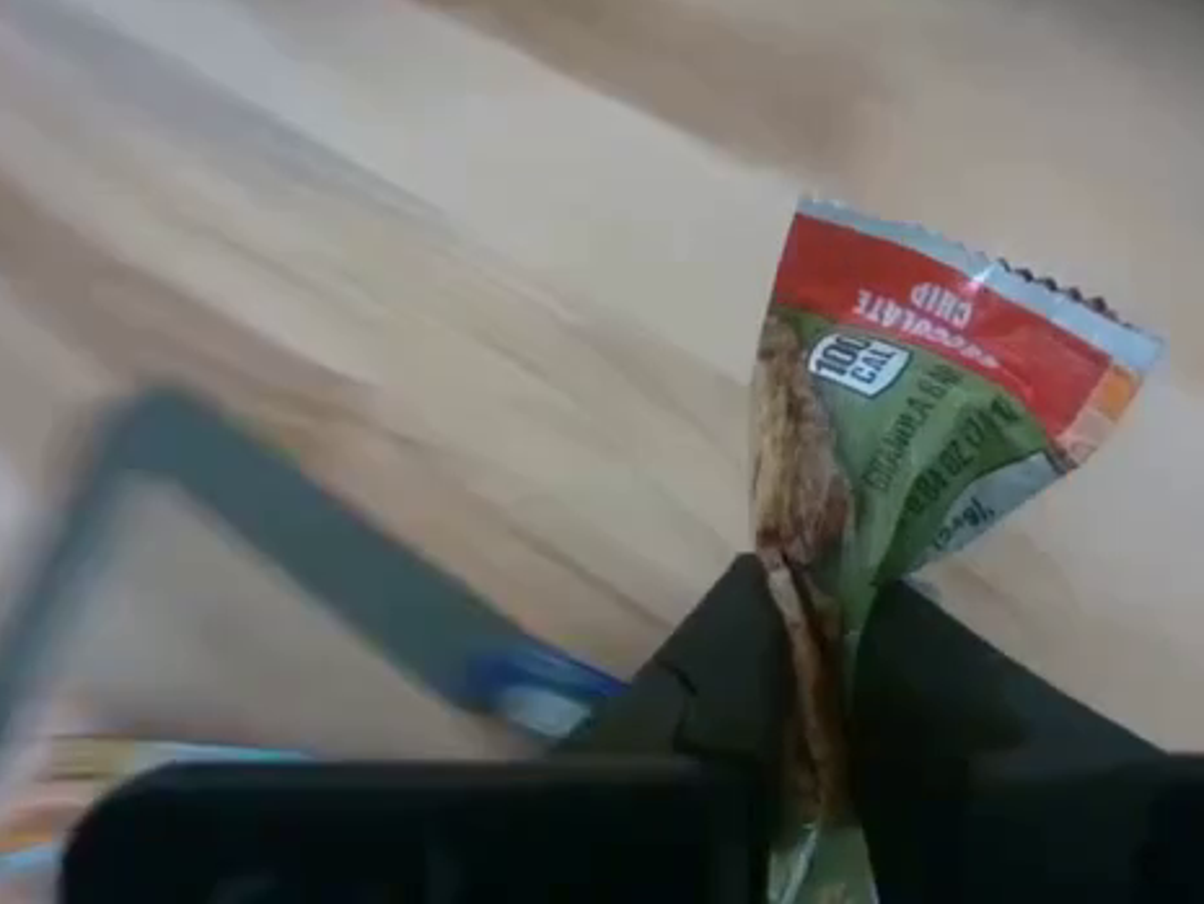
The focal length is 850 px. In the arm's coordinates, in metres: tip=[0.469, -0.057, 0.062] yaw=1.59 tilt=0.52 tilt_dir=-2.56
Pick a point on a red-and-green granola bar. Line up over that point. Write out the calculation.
Red-and-green granola bar: at (925, 415)
Spot straight below the gripper: (868, 558)
Offset right in the image ≈ 0.017 m
Offset up in the image ≈ 0.021 m
Image right, in the arm's axes = (cos(yaw), sin(yaw)) = (cos(1.59), sin(1.59)) = (-0.019, 1.000)
Image up, in the arm's axes = (-sin(yaw), cos(yaw)) = (-1.000, -0.019)
Move = offset right × image right + offset up × image up = 0.017 × (-0.019, 1.000) + 0.021 × (-1.000, -0.019) = (-0.021, 0.017) m
New position = tip + move = (0.469, -0.057) + (-0.021, 0.017) = (0.448, -0.040) m
Length of the move = √((-0.021)² + 0.017²) = 0.027 m
Lined up already (within 0.02 m)? 0.027 ≥ 0.02, so no
